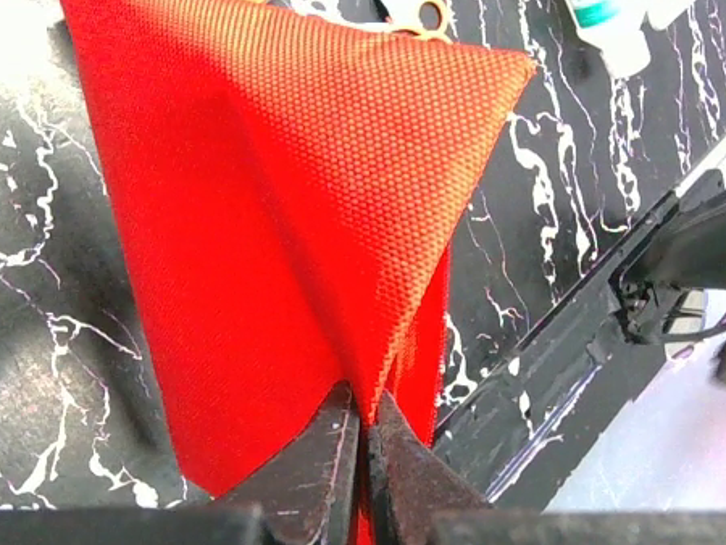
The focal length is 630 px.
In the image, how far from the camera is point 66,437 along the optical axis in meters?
0.249

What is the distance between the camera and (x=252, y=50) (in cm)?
12.9

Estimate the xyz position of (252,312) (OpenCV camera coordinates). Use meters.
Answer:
(-0.027, 0.010, 0.157)

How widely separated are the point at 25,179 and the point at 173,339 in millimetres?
102

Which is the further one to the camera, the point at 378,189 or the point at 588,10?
the point at 588,10

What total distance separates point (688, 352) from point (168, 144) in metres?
0.571

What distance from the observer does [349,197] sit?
4.52 inches

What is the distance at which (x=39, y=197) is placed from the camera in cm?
24.2

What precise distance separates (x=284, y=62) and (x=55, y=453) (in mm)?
197

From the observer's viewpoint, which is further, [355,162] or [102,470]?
[102,470]

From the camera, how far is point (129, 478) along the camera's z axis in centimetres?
26.5

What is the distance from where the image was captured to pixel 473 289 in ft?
1.296

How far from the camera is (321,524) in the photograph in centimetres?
6.8

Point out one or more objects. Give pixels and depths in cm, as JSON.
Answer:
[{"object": "red woven fabric pouch", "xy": [270, 170], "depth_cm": 12.5}]

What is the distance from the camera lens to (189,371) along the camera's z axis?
0.623 feet

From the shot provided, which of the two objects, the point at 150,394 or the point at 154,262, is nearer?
the point at 154,262

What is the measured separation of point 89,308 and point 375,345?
0.588ft

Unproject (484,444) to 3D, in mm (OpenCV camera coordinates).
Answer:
(80, 113, 410)
